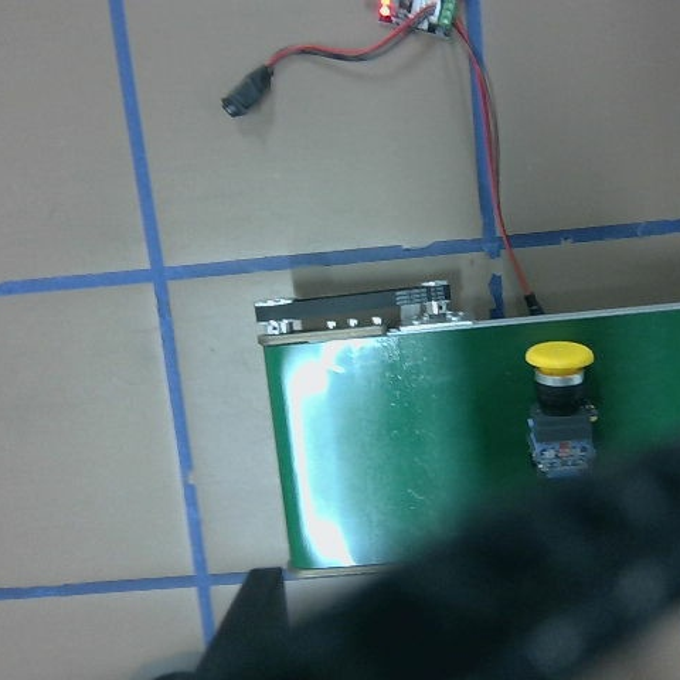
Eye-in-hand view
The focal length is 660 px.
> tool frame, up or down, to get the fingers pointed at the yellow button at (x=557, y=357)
up
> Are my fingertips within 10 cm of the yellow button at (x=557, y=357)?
no
